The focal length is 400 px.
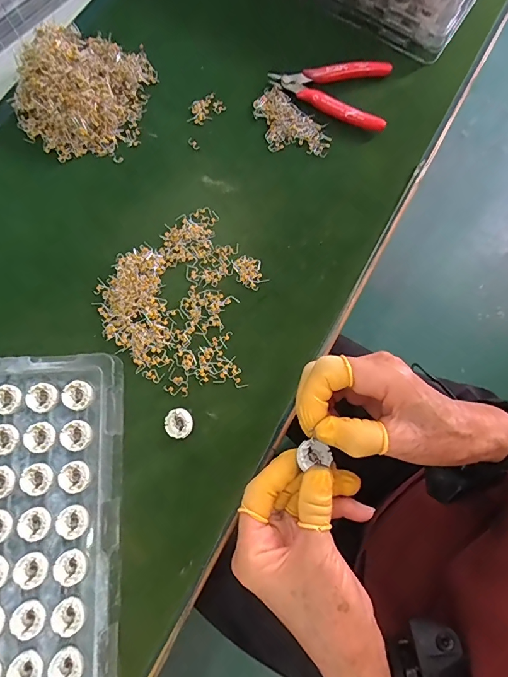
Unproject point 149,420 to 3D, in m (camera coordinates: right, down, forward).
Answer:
(-0.086, 0.067, 0.328)

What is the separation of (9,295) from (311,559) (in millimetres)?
318

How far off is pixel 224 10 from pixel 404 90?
20.3 centimetres

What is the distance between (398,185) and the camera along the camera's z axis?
398mm

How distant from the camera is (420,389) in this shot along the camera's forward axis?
0.25 metres

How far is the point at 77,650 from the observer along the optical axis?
0.915ft

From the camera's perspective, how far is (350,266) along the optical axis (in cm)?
36.4

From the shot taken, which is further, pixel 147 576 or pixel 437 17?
pixel 437 17

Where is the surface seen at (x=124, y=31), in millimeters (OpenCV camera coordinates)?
(-131, -312, 405)

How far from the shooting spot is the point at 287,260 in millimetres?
365

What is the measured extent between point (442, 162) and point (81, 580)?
1379mm

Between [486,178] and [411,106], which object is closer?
[411,106]

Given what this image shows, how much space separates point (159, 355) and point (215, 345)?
0.161ft

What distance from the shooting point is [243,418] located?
1.088ft

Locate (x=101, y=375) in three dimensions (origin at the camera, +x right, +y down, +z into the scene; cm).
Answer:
(-12.3, 3.0, 32.1)

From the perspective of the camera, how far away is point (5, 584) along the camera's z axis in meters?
0.29

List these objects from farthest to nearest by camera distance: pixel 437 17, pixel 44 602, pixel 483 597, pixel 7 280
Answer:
pixel 437 17
pixel 7 280
pixel 44 602
pixel 483 597

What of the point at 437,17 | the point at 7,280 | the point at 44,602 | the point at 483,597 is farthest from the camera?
the point at 437,17

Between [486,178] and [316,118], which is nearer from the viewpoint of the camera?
[316,118]

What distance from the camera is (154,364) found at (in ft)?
1.11

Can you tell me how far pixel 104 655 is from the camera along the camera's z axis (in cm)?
28.1

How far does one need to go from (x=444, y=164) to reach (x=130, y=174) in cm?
116.8

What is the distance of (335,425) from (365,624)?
11.2 centimetres
